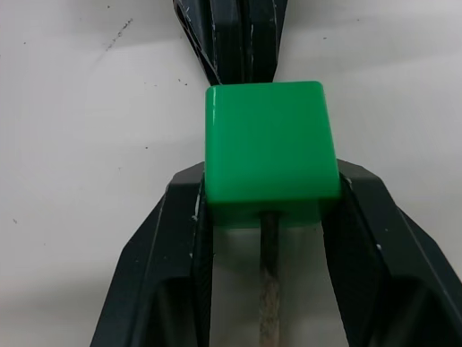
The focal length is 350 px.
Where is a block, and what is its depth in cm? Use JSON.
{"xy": [270, 160], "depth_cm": 7.3}
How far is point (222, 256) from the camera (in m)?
0.088
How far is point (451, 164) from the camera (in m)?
0.103
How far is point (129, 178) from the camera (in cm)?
10.1
